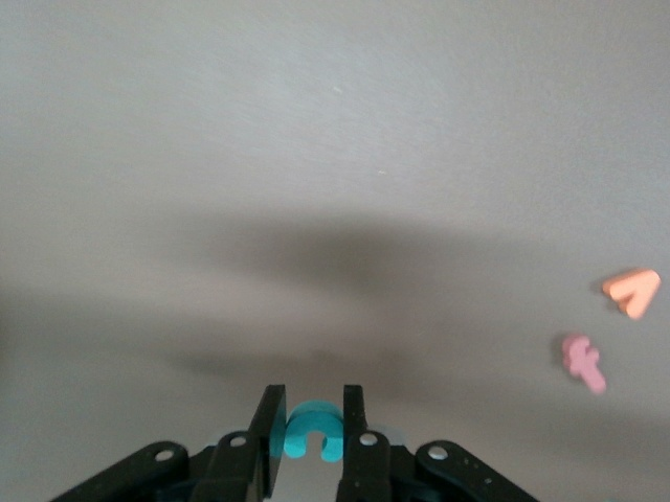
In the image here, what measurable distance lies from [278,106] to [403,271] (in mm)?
103

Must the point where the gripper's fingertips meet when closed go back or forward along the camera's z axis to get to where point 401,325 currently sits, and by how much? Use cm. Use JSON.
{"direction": "forward", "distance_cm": 5.3}

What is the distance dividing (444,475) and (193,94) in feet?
0.618

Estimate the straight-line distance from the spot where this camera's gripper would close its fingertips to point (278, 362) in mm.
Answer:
62

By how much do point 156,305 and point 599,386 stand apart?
242 millimetres

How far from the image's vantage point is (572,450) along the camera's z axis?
232 mm

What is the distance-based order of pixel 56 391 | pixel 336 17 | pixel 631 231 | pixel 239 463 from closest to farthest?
pixel 239 463
pixel 336 17
pixel 631 231
pixel 56 391

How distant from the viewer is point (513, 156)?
7.80 inches

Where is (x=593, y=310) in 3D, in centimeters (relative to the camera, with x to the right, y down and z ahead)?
(13.6, 2.9, 21.5)

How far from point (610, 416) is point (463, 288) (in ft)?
0.383

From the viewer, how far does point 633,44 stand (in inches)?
7.35

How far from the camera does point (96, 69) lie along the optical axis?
192mm

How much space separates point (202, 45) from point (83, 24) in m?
0.056

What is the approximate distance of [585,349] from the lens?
0.708 ft

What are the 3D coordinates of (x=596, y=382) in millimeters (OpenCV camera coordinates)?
(139, 68, 216)

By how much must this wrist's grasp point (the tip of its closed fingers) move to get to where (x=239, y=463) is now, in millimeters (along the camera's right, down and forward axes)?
(-16, -8, -59)

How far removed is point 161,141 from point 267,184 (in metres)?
0.056

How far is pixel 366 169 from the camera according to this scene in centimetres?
20.0

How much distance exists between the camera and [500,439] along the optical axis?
0.231m

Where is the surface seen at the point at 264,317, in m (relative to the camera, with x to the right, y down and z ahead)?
(-0.039, 0.033, 0.217)

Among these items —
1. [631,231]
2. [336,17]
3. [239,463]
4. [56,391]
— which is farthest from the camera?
[56,391]

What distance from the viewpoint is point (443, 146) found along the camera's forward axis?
198mm

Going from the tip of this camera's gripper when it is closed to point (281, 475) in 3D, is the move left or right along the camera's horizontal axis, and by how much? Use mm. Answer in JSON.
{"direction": "left", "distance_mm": 23}

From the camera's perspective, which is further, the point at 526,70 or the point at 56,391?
the point at 56,391

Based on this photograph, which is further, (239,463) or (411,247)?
(411,247)

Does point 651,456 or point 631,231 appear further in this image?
point 651,456

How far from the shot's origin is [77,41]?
0.189 metres
